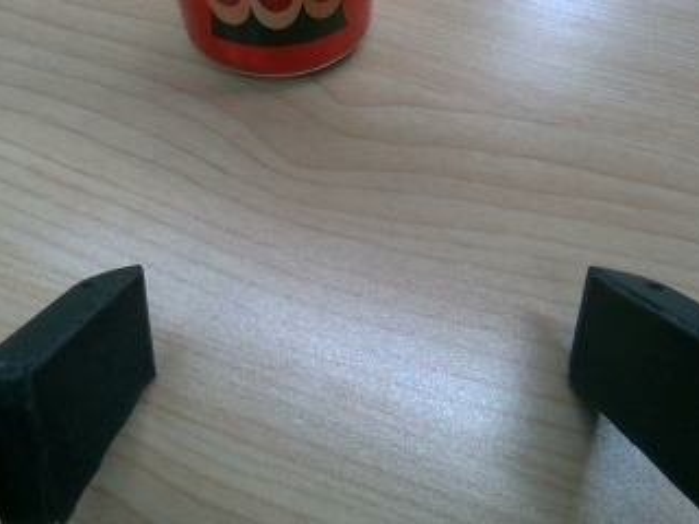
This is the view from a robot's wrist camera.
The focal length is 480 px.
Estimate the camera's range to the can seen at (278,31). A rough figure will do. about 12 cm
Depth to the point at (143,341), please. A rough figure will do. about 8 cm
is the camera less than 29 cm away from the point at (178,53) yes
